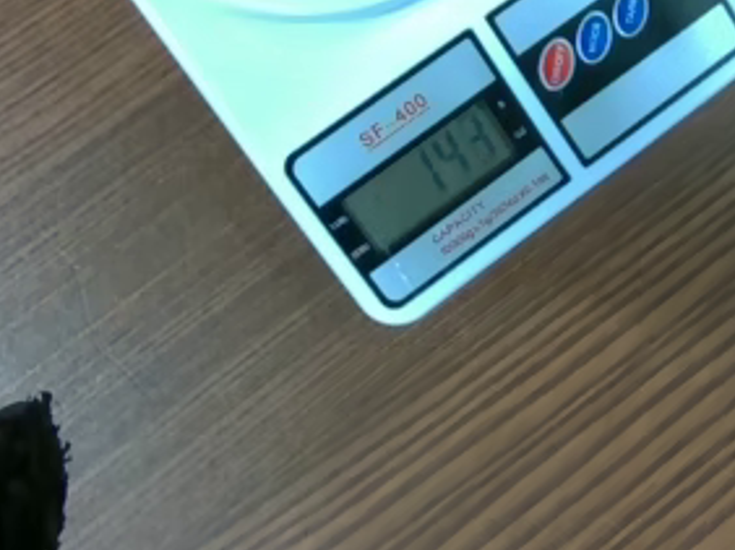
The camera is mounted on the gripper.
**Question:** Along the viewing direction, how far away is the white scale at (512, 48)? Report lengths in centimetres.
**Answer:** ~25.3 centimetres

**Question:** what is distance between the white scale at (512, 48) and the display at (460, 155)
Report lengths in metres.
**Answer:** ~0.035 metres

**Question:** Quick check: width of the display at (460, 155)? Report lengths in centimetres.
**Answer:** ~1.9 centimetres

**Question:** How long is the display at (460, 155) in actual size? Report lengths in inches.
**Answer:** ~2.0 inches

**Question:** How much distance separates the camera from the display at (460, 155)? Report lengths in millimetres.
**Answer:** ~252 millimetres

